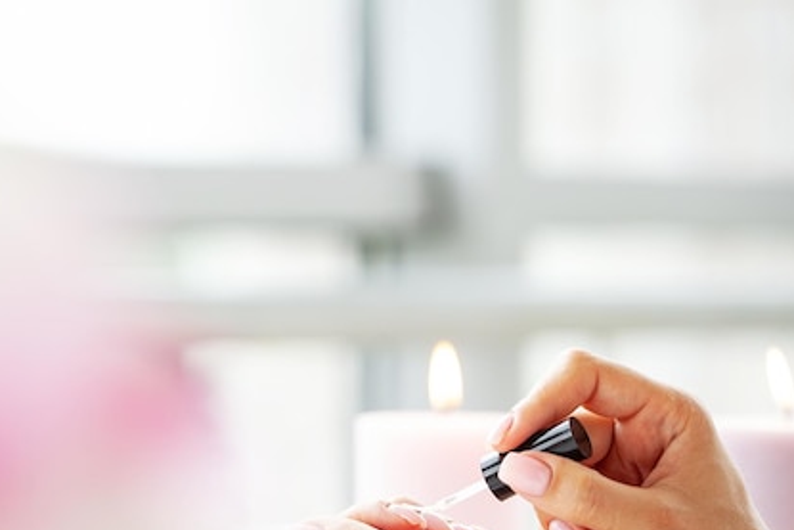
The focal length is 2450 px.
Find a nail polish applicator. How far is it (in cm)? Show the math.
Location: (540, 441)
Endpoints: (427, 507), (584, 429)
Size in the image = sqrt((584 - 427)^2 + (507 - 429)^2) = 175 px
True size ≈ 6.2 cm
Depth = focal length * true size / size in the image = 2450 * 6.2 / 175 = 86.8 cm
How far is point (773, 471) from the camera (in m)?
1.020
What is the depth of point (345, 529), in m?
0.862
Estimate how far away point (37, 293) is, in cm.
47.1
